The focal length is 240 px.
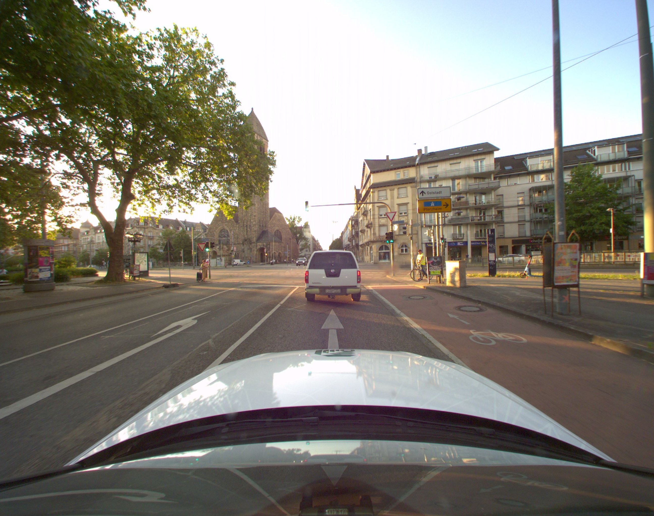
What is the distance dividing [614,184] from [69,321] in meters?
53.7

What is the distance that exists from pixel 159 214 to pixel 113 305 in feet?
66.9

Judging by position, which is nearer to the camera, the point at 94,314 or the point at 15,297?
the point at 94,314

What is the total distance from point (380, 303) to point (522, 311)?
3.64 metres

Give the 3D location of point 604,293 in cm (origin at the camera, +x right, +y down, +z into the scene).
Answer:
(822, 110, 738)

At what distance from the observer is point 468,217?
4231 cm

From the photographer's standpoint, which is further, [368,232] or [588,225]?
[368,232]

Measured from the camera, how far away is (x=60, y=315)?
7961mm

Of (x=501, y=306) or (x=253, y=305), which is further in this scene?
(x=253, y=305)

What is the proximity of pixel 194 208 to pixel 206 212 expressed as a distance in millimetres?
1098

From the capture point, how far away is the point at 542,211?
45.8 m

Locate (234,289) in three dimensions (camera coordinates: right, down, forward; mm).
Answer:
(-4882, 1639, 12237)

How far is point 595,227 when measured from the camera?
32.8 m

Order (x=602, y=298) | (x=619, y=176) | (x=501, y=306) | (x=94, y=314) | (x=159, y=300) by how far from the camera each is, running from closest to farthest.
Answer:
(x=501, y=306) < (x=602, y=298) < (x=94, y=314) < (x=159, y=300) < (x=619, y=176)

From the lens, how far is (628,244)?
1475 inches

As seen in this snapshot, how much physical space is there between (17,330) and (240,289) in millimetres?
6689

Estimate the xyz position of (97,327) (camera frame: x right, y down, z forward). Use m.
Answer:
(-5.70, 1.71, 5.97)

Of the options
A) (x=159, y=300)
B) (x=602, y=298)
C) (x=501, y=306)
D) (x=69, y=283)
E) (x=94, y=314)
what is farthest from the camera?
(x=69, y=283)

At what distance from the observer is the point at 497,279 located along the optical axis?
12.1 m

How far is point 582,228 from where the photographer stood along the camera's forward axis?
3355cm

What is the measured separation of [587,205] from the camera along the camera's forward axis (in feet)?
115

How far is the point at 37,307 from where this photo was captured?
942 cm

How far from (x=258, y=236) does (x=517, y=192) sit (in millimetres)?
65267
